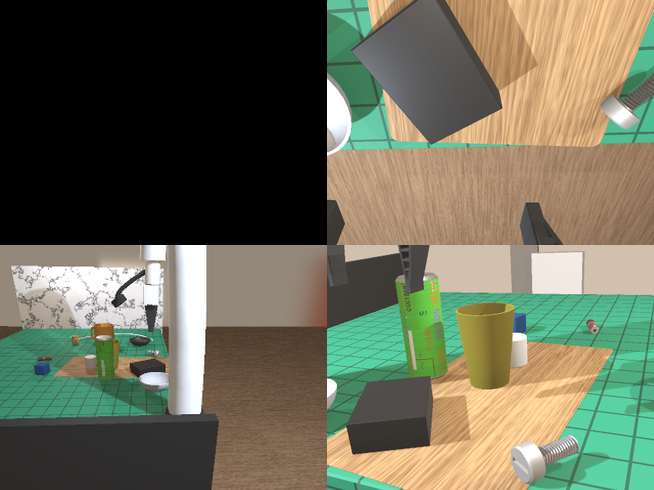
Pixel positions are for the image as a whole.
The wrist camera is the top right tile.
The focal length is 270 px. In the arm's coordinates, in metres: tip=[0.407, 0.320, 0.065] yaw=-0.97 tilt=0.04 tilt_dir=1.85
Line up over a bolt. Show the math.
Bolt: pixel (626, 106)
Where the gripper would land: (448, 97)
Error right in the picture ≈ 0.144 m
Error up in the picture ≈ -0.009 m
Picture right, in the arm's axes = (cos(yaw), sin(yaw)) = (cos(-0.97), sin(-0.97)) = (0.565, -0.825)
Picture up, in the arm's axes = (-sin(yaw), cos(yaw)) = (0.825, 0.565)
Move = error right · picture right + error up · picture up = 0.144 · (0.565, -0.825) + (-0.009) · (0.825, 0.565) = (0.074, -0.124) m
Target = tip + move = (0.407, 0.320) + (0.074, -0.124) = (0.481, 0.196) m
Distance to move = √(0.074² + (-0.124)²) = 0.144 m
Already lined up (within 0.02 m)? 0.144 ≥ 0.02, so no
